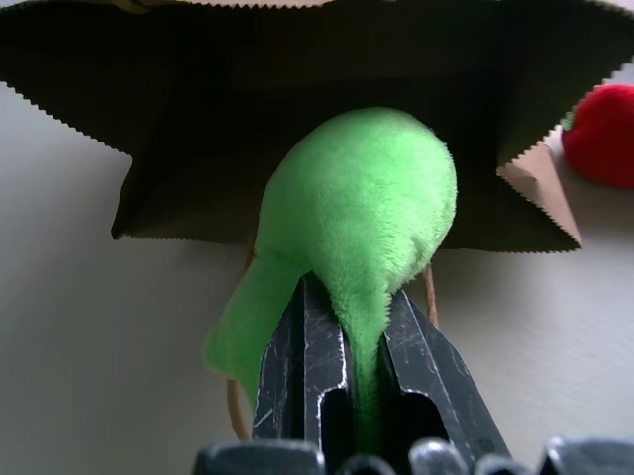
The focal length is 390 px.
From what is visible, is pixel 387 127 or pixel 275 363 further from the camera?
pixel 387 127

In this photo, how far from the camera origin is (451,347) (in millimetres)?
66

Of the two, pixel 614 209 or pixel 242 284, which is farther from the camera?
pixel 614 209

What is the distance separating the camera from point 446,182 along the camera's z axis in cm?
10.0

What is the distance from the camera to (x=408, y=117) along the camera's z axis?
110 mm

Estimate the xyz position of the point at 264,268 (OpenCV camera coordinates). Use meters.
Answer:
(-0.013, 0.009, 0.110)

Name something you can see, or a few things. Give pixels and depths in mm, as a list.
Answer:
- bright-green plush toy [367,198]: 84 mm

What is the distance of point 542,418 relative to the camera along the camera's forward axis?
14.1cm

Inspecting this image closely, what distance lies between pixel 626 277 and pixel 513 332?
5.4 centimetres

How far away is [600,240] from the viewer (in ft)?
0.56

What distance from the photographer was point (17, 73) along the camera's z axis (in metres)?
0.12

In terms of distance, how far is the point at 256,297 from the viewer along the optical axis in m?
0.11

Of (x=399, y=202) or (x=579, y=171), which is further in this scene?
(x=579, y=171)

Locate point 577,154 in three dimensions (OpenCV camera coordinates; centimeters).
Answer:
(13.2, -4.1, 19.3)

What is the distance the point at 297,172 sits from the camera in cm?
9.9

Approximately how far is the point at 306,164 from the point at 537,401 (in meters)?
0.12

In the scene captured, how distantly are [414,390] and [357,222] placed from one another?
0.115 ft
